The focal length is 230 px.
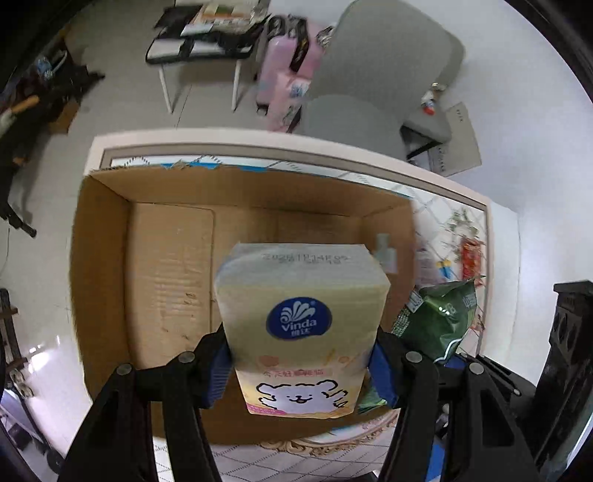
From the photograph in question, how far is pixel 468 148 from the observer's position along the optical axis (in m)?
0.753

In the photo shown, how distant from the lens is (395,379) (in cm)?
6.6

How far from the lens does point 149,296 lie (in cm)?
23.6

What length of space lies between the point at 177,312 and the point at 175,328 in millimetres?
22

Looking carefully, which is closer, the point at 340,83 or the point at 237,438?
the point at 237,438

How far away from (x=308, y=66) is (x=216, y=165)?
2.680 feet

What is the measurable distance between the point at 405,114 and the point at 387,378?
0.904 metres

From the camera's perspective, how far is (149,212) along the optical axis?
0.238 m

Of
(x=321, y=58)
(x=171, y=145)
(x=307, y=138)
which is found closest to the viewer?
(x=171, y=145)

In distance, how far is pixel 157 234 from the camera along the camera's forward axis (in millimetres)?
241

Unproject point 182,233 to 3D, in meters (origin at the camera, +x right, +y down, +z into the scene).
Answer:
(-0.141, -0.023, 0.251)

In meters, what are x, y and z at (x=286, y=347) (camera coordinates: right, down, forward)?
(-0.005, 0.038, 0.085)

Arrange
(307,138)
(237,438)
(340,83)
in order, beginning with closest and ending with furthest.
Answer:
(237,438)
(307,138)
(340,83)

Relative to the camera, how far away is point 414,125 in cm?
77.5

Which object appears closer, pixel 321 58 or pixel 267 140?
pixel 267 140

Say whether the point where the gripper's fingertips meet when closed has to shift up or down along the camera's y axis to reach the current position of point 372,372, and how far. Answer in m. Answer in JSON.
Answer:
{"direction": "down", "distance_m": 0.019}

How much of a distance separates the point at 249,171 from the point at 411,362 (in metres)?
0.169

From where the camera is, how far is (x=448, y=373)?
0.213 feet

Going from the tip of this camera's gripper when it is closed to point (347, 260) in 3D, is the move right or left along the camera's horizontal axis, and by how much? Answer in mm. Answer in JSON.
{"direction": "right", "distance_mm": 20}

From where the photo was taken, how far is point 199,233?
0.845 ft

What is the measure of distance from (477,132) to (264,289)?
1167mm

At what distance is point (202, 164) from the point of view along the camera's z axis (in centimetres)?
15.8

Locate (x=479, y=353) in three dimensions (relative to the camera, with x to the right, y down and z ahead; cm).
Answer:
(50.0, 28.1, 43.2)

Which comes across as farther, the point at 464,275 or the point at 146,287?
the point at 464,275

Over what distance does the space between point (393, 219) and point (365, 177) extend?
0.115 meters

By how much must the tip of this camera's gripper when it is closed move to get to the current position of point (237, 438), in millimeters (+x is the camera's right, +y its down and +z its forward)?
(-59, 145, 29)

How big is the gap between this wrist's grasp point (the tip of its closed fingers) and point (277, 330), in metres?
0.050
